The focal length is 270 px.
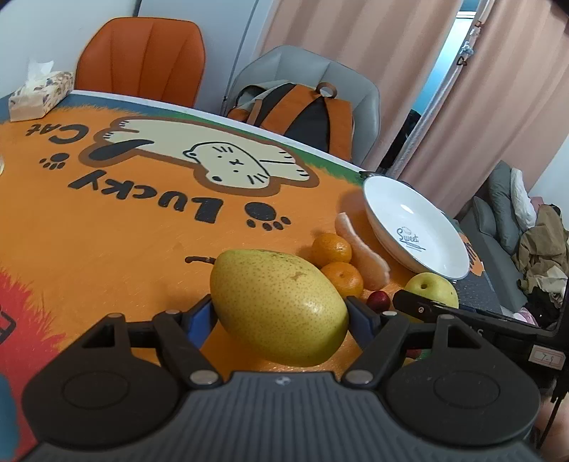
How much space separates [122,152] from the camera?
28.9 cm

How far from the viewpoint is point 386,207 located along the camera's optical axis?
1.287 feet

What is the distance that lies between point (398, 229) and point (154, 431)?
1.310 ft

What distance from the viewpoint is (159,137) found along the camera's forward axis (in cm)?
34.0

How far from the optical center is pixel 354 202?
395 millimetres

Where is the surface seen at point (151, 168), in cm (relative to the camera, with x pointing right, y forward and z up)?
(-15.8, 28.6, 8.2)

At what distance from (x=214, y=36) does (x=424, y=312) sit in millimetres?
1084

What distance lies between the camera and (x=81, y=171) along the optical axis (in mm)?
242

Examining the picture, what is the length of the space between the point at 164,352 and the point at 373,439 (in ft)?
0.214

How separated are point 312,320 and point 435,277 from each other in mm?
169

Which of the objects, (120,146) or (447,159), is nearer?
(120,146)

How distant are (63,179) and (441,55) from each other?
1869 millimetres

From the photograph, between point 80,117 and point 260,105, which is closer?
point 80,117

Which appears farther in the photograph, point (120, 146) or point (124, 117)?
point (124, 117)

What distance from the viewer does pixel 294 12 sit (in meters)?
1.031

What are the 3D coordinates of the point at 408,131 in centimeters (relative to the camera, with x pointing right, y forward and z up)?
(85.6, 154.0, 71.3)

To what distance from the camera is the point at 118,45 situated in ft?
2.024

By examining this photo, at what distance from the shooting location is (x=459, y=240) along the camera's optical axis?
0.369 m

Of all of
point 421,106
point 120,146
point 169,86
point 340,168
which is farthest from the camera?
point 421,106

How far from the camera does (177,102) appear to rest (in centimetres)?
82.6

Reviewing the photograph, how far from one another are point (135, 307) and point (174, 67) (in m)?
0.925

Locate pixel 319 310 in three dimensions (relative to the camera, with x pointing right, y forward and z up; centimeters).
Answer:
(1.6, 11.3, -3.2)

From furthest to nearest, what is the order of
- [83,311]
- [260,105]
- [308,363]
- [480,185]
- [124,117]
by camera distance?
1. [480,185]
2. [260,105]
3. [124,117]
4. [83,311]
5. [308,363]
